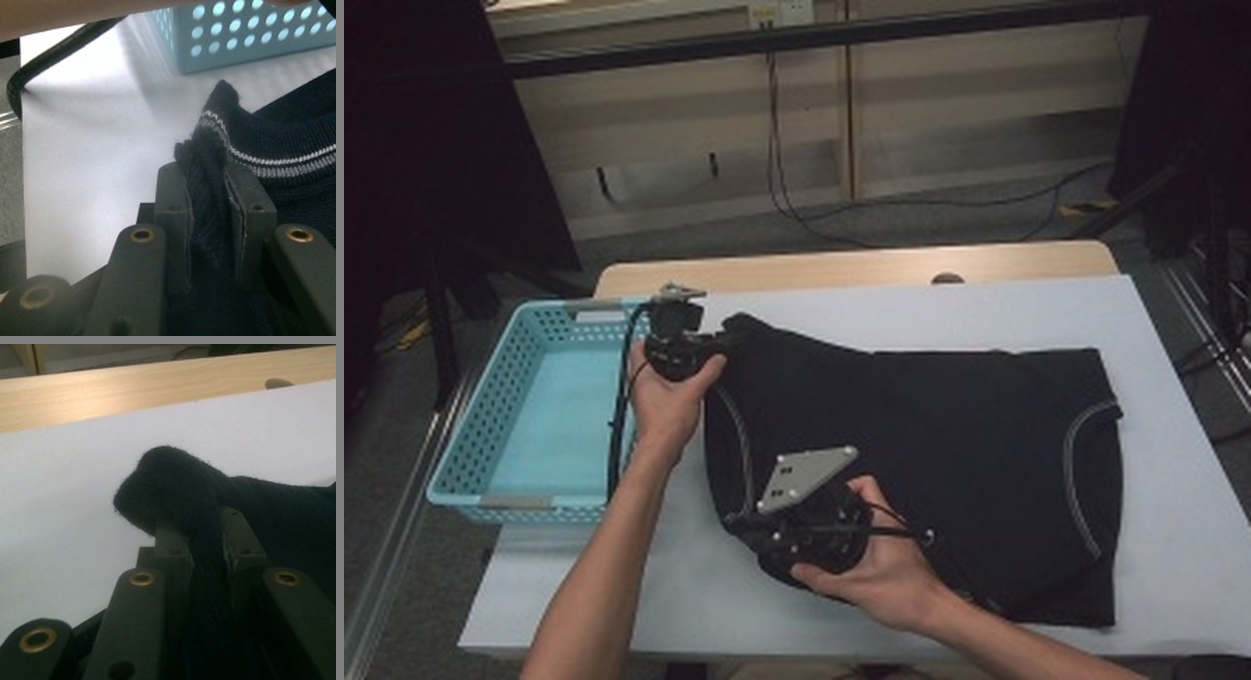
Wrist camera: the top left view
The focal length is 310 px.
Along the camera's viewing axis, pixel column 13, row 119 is 120.3 cm out.
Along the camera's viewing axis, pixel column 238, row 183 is 9.6 cm out.
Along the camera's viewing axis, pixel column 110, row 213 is 18.9 cm out.
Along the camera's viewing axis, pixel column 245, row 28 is 23.0 cm out.
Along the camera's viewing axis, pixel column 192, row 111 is 23.4 cm out.
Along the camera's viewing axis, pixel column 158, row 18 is 26.5 cm out.
